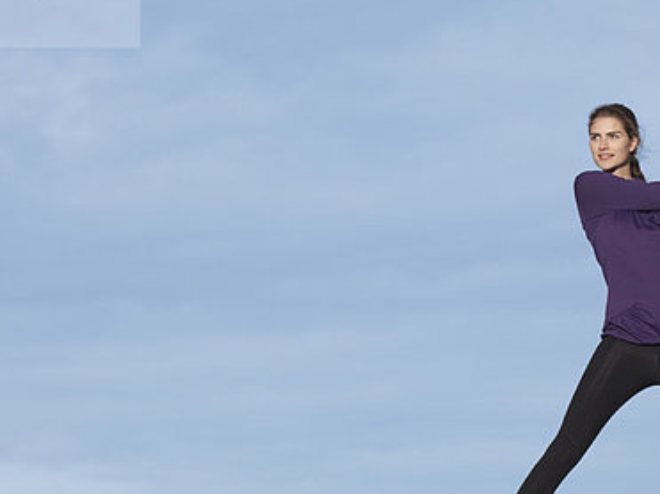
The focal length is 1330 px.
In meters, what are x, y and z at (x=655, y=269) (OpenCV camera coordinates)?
(1.72, 0.12, 6.92)

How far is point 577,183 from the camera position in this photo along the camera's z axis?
7.20 metres

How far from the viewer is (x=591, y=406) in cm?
687

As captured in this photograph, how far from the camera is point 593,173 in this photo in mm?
7134

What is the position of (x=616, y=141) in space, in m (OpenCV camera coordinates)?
(1.57, -0.58, 7.19)

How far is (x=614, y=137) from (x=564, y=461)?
1781 millimetres

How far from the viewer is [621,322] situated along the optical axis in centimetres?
687

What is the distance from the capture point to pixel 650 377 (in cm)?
683

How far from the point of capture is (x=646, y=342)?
6.83 metres

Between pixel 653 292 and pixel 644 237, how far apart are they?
0.30 meters

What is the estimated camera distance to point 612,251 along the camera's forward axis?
701 cm

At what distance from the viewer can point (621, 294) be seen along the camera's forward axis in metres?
6.93

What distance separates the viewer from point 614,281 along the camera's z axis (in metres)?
6.98

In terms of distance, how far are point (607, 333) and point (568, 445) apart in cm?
63

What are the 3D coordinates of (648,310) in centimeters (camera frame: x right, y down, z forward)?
(166, 33, 685)
